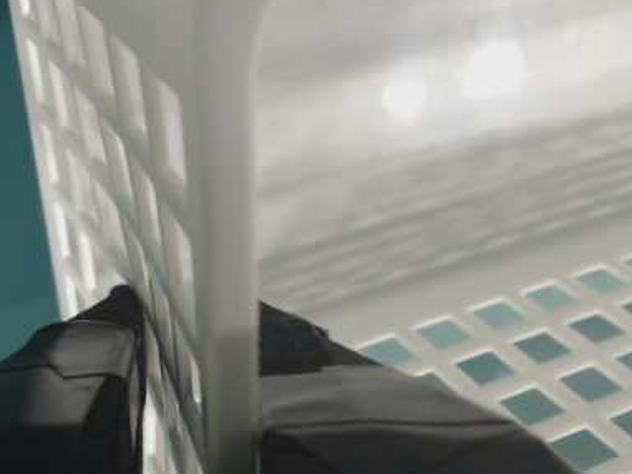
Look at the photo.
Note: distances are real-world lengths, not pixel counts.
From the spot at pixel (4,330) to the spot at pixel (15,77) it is 62 millimeters.
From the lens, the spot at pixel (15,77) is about 227 millimeters away.
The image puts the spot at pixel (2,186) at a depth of 235 millimeters.
